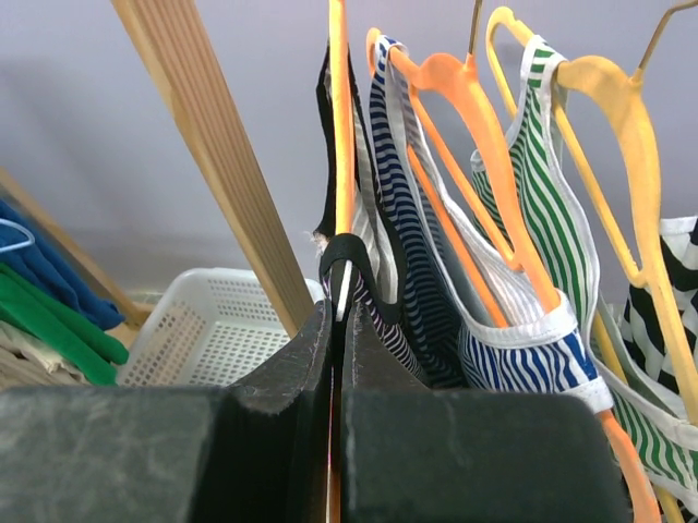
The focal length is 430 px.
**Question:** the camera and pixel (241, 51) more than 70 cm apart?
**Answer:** no

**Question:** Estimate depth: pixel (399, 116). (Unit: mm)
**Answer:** around 277 mm

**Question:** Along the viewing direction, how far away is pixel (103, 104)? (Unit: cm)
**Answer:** around 52.7 cm

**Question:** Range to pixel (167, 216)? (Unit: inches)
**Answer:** around 26.4 in

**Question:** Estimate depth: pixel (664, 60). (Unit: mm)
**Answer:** around 374 mm

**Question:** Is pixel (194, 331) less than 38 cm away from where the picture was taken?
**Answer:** no

